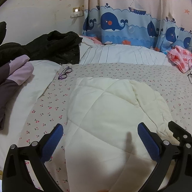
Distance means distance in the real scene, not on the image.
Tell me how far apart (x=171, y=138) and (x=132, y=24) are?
1.077 metres

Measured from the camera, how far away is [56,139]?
8.8 centimetres

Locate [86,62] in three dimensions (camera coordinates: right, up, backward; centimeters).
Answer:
(-7.2, 25.2, -65.3)

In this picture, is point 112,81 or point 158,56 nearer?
point 112,81

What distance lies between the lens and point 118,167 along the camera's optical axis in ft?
0.311

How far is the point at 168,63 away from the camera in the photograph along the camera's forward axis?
612 mm

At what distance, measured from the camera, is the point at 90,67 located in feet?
1.959

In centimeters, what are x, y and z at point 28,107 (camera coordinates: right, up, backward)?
(-26.2, -4.2, -27.6)

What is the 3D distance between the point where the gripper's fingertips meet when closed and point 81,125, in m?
0.042

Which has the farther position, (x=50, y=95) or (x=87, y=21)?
(x=87, y=21)

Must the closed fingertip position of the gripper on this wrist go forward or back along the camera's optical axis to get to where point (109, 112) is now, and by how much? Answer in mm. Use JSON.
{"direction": "forward", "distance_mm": 27}

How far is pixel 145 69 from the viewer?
0.555 m

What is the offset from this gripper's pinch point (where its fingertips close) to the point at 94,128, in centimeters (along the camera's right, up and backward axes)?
(-0.9, -1.4, -1.3)

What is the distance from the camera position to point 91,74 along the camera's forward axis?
0.529 metres

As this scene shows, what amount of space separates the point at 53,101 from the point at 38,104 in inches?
2.70

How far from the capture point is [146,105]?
0.179 m

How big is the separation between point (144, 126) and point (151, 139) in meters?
0.024

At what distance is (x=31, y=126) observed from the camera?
246mm

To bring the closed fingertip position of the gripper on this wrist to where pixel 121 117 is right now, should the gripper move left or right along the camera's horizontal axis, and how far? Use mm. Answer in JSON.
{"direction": "right", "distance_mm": 37}

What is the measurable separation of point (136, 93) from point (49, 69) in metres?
0.481

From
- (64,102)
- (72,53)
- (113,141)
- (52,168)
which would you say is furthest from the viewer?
(72,53)

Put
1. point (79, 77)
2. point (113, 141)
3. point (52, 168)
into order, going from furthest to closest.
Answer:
point (79, 77) > point (52, 168) > point (113, 141)

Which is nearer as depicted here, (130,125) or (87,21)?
(130,125)

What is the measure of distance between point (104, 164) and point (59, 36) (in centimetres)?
79.3

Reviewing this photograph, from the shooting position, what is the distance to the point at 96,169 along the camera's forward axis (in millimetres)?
99

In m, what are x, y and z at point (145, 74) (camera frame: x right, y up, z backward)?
(0.309, 0.141, -0.506)
